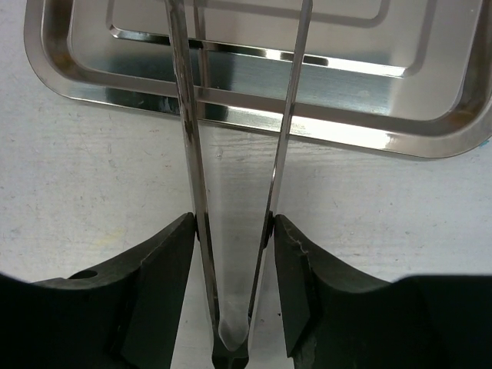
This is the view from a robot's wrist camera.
Input: How far ahead of your fingertips is the tray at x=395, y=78, counting only the way the gripper faces? Use m. Answer in a sentence.
Output: The remaining forward travel before the fingers are even with the tray is 0.062 metres.
Input: So if I just push forward from here, do I pass within 0.04 metres of the tray? Write 1 for yes and 0 for no.
Output: 0
